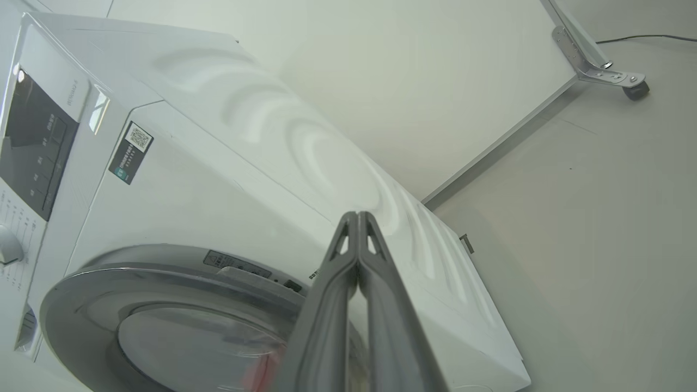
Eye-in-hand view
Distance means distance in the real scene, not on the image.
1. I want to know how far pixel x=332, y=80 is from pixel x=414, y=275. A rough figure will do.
Somewhere around 0.55 m.
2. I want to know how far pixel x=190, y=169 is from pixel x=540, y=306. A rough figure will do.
Somewhere around 0.62 m.
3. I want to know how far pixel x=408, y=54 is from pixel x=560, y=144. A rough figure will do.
Somewhere around 0.47 m.
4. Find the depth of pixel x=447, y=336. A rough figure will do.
I'd say 0.35 m.
